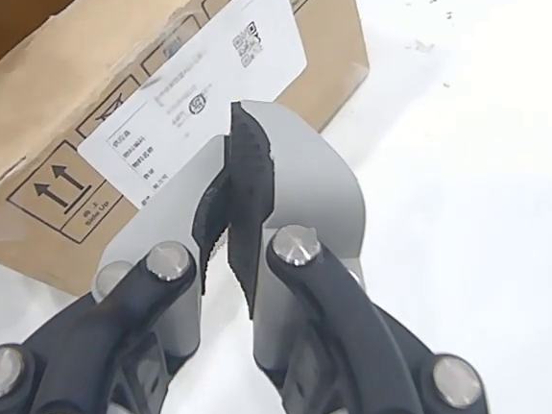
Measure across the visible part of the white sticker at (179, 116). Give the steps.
True size ≈ 12.5 cm
Edge pixels: (111, 181), (292, 12)
Apparent size = sqrt((292 - 111)^2 + (181 - 12)^2) = 248 px
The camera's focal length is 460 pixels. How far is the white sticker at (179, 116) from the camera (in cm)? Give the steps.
Depth = focal length * true size / apparent size = 460 * 12.5 / 248 = 23.2 cm
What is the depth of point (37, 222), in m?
0.20
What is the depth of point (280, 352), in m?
0.09
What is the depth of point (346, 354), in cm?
7.0
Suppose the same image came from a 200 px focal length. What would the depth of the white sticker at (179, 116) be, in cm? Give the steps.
Depth = focal length * true size / apparent size = 200 * 12.5 / 248 = 10.1 cm
